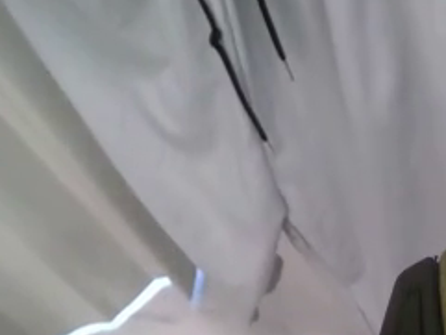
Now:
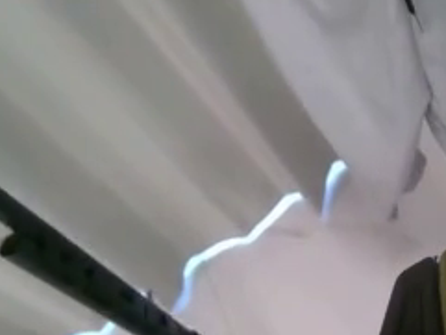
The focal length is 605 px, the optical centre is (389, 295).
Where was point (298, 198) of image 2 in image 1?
[168, 284]
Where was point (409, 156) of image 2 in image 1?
[269, 261]
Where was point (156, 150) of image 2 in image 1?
[10, 235]
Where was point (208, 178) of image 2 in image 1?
[69, 263]
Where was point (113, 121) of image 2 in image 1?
out of view
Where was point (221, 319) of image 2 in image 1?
out of view
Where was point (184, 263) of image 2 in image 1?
out of view
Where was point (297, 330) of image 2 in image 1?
out of view
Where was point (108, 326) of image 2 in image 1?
out of view
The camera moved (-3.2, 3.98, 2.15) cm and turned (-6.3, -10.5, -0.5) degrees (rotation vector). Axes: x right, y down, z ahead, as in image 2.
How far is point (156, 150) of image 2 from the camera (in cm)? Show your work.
Same point in image 1: (10, 235)
Lens distortion: too large to triangulate
Estimated depth ≈ 117.8 cm
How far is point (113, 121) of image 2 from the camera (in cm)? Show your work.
Same point in image 1: out of view, so can't triangulate
Estimated depth ≈ 109.5 cm
